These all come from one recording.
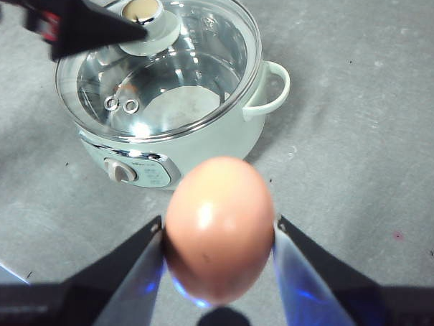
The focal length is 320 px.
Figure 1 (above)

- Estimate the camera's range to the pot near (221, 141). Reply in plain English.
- The pot near (221, 141) appears at a camera distance of 353 millimeters.
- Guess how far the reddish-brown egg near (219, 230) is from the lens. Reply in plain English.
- The z-distance from the camera to the reddish-brown egg near (219, 230) is 107 millimeters.
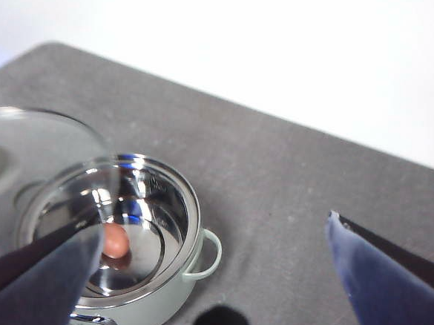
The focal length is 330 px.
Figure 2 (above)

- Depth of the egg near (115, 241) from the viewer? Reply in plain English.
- The camera depth at the egg near (115, 241) is 471 millimeters.
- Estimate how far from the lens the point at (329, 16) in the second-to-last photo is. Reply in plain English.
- The camera's distance to the point at (329, 16) in the second-to-last photo comes out to 566 millimeters.
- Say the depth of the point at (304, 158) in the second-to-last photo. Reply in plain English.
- The estimated depth of the point at (304, 158) in the second-to-last photo from the camera is 439 millimeters.
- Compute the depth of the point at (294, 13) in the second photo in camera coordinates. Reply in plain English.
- Looking through the camera, the point at (294, 13) in the second photo is about 661 millimeters away.
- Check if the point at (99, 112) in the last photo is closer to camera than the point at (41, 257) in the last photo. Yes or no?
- No.
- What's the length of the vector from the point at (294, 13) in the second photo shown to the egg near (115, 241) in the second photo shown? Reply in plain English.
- The distance of the point at (294, 13) in the second photo shown from the egg near (115, 241) in the second photo shown is about 537 millimeters.
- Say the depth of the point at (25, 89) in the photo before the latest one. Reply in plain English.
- From the lens, the point at (25, 89) in the photo before the latest one is about 577 millimeters away.
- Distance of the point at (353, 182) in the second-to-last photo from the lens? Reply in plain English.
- Seen from the camera, the point at (353, 182) in the second-to-last photo lies at a depth of 414 millimeters.
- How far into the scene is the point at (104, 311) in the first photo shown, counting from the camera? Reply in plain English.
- Relative to the camera, the point at (104, 311) in the first photo shown sits at a depth of 75 millimeters.
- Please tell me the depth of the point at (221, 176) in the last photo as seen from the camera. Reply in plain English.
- The depth of the point at (221, 176) in the last photo is 700 millimeters.
